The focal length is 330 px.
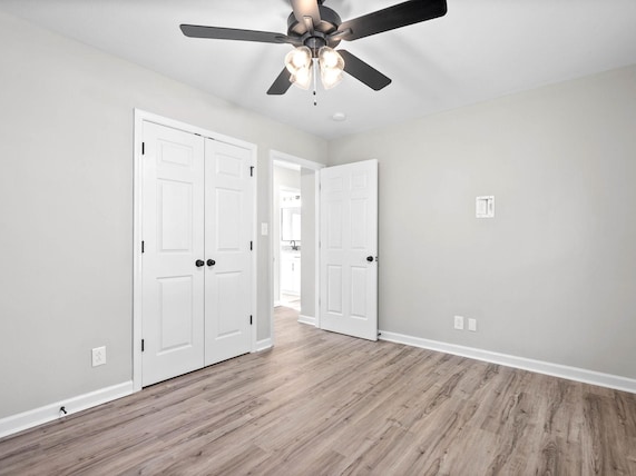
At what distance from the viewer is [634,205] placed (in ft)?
8.25

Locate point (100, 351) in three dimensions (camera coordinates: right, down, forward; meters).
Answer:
(-1.61, 0.85, 2.52)

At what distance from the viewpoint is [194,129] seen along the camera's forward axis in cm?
308

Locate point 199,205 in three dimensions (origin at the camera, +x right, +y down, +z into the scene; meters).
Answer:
(-1.10, -0.31, 3.12)

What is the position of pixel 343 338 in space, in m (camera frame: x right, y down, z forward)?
(0.32, 1.25, 4.04)

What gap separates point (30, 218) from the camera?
87.9 inches

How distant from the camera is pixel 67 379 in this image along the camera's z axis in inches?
93.0

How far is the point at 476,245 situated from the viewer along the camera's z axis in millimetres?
3322

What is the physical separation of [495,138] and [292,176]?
13.1 ft

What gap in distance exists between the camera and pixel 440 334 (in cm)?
356

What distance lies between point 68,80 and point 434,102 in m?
3.13

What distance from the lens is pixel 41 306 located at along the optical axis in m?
2.27

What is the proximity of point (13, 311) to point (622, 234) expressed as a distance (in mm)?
4439

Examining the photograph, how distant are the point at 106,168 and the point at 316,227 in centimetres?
254

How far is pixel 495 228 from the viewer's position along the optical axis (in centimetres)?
320

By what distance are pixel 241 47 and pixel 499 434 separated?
3.18 meters

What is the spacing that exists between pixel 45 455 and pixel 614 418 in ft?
11.7

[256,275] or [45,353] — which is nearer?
[45,353]

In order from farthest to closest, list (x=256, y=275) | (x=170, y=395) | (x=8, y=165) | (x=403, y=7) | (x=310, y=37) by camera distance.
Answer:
(x=256, y=275)
(x=170, y=395)
(x=8, y=165)
(x=310, y=37)
(x=403, y=7)

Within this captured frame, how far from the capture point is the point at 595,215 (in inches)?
105

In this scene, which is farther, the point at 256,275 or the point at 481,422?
the point at 256,275

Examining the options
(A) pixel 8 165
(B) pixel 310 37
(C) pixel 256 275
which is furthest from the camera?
(C) pixel 256 275

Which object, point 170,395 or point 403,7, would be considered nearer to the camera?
point 403,7
